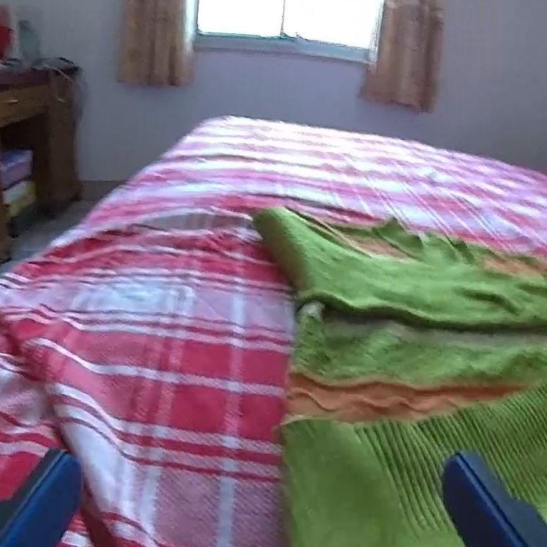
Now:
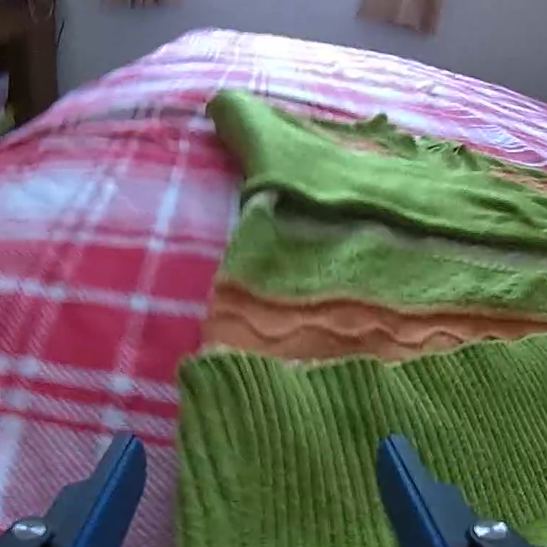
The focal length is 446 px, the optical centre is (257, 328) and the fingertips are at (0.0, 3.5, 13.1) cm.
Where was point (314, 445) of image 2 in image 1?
[366, 473]
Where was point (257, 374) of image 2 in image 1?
[324, 432]
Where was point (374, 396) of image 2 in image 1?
[400, 443]
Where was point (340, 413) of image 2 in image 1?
[379, 454]
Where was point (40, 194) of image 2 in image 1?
[134, 297]
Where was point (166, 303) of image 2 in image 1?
[253, 386]
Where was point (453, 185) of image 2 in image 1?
[453, 283]
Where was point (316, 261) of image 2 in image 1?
[354, 354]
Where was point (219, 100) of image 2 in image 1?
[265, 216]
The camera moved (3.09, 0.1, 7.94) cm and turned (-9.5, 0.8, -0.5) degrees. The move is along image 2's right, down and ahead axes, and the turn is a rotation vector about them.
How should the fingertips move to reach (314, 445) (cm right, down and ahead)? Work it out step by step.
Match in image 1: (366, 473)
Lens distortion: too large to triangulate
Estimated depth ≈ 13.0 cm
Right of the camera = (x - centre x) * depth / focal length = (314 - 257) * 13.0 / 446 = 1.7 cm
Down from the camera = (y - centre y) * depth / focal length = (445 - 328) * 13.0 / 446 = 3.4 cm
Offset = (right, down, depth) - fingertips = (1.7, 3.4, 13.0) - (0.0, 3.5, 13.1) = (1.7, -0.1, -0.1) cm
Would closing now pinch that exact spot? yes
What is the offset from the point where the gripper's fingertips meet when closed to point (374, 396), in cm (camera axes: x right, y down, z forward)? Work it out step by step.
Match in image 1: (400, 443)
Lens distortion: too large to triangulate
Estimated depth ≈ 14.7 cm
Right of the camera ≈ 4.0 cm
Down from the camera ≈ 2.3 cm
Offset = (right, down, depth) - fingertips = (4.0, 2.3, 14.7) - (0.0, 3.5, 13.1) = (4.0, -1.2, 1.6) cm
Would closing now pinch that exact spot? no
